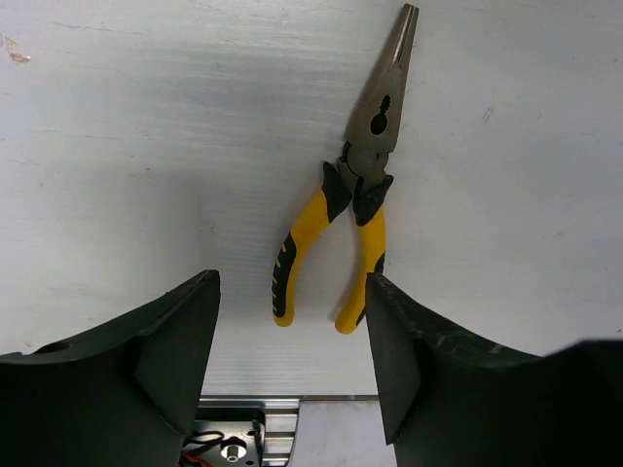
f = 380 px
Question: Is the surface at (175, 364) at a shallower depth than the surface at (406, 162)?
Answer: Yes

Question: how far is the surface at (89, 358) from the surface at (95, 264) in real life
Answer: 6.1 inches

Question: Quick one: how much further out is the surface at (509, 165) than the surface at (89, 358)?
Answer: 4.9 inches

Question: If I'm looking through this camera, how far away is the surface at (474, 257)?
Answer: 8.6 inches

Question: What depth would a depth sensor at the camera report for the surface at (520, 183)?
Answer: 7.7 inches

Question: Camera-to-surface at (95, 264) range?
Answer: 7.9 inches

